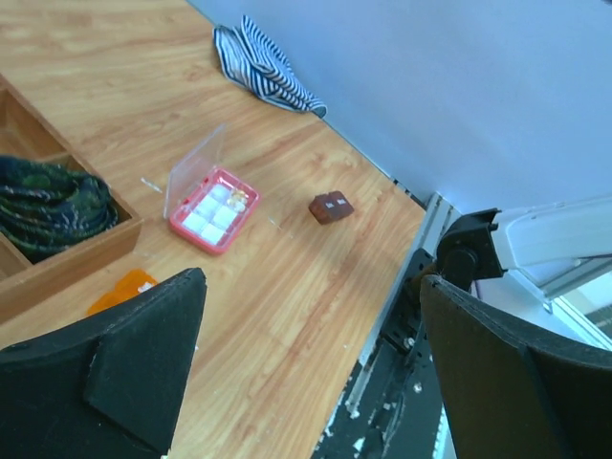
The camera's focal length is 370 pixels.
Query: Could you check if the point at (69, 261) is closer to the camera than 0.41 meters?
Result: yes
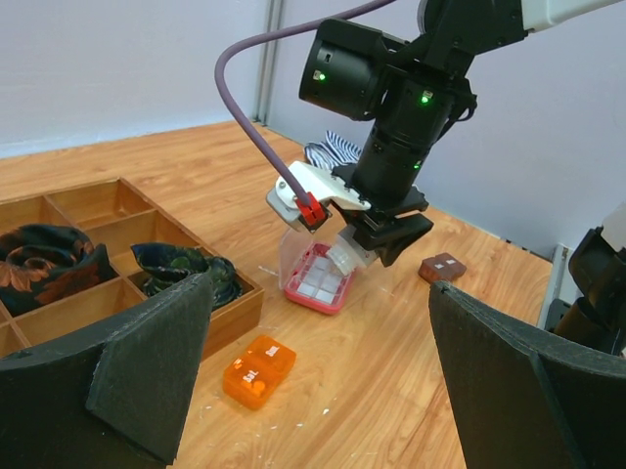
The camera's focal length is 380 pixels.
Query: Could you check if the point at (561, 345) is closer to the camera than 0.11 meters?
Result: yes
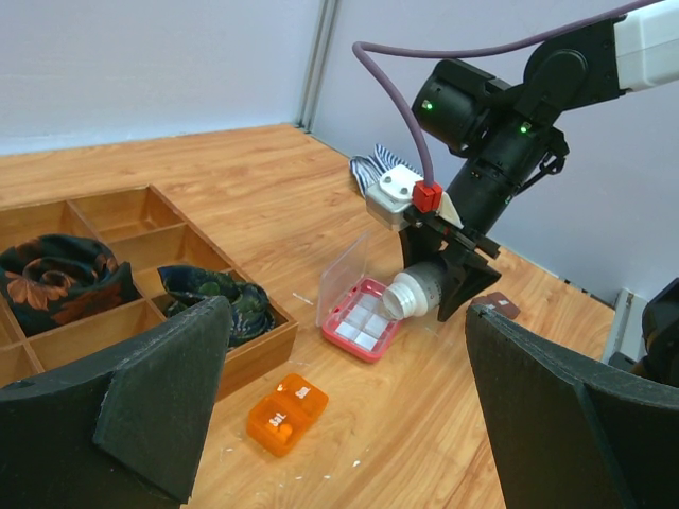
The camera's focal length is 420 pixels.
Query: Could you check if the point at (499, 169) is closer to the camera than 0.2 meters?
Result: no
